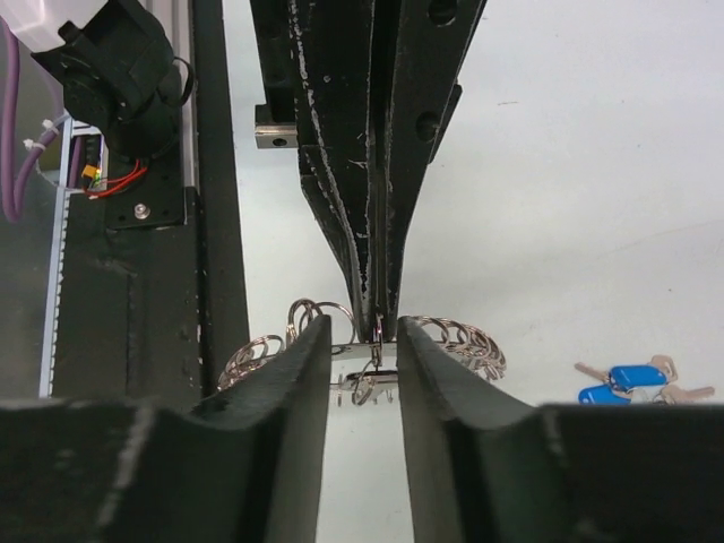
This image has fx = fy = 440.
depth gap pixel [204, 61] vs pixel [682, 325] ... 7.9 cm
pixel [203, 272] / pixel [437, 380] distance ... 36.0 cm
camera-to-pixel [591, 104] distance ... 51.8 cm
